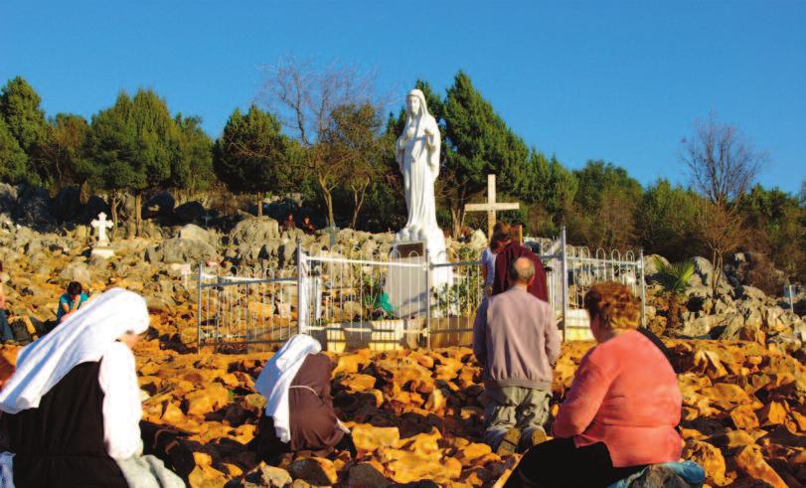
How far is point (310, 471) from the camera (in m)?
4.906
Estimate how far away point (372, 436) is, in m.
5.602
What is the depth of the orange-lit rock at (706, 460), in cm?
488.7
